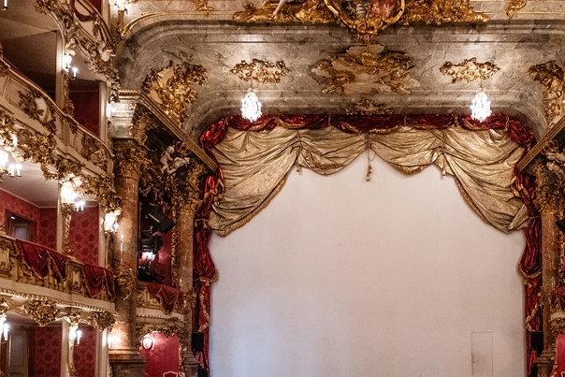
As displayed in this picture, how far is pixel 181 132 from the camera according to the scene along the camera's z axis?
20446mm

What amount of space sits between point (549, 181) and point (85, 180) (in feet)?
38.7

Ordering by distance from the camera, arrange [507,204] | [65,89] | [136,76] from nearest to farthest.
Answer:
1. [65,89]
2. [136,76]
3. [507,204]

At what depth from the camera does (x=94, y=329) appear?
60.4 ft

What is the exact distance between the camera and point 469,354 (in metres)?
22.5

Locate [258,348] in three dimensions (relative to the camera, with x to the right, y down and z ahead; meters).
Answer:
(-0.63, 4.24, 22.93)

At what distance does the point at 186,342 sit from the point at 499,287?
832 centimetres

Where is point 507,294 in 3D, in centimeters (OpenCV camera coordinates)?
(598, 281, 2269)

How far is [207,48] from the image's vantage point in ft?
64.2

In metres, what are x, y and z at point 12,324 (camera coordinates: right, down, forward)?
(-5.77, 2.91, 18.78)

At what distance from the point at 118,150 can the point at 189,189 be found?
4.34 m

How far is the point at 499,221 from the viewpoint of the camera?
2292 centimetres

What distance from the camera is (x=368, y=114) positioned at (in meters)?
23.6

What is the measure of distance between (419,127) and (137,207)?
28.8ft

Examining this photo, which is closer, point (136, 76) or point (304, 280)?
point (136, 76)

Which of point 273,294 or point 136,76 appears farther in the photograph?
point 273,294

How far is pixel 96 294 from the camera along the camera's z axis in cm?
1647

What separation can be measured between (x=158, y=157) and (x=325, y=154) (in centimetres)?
482

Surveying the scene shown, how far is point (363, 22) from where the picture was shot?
17.4m

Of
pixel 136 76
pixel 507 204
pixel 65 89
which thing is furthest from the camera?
pixel 507 204

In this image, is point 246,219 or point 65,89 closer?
point 65,89

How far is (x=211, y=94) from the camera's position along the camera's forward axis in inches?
881

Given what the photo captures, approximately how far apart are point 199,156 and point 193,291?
3.52 m
